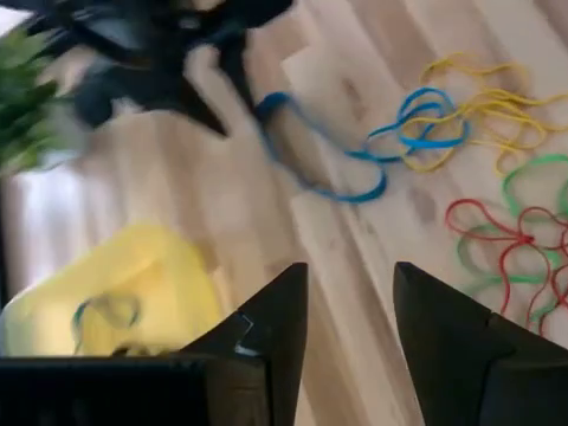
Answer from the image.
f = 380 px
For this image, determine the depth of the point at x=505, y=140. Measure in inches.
It's 11.5 in away.

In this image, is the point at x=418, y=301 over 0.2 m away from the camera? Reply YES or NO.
NO

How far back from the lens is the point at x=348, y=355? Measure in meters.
It's about 0.310 m away.

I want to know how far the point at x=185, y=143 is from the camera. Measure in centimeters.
About 43.0 cm.

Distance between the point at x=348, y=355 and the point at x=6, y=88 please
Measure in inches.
Approximately 15.7 in.

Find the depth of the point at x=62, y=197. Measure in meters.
0.489 m from the camera.

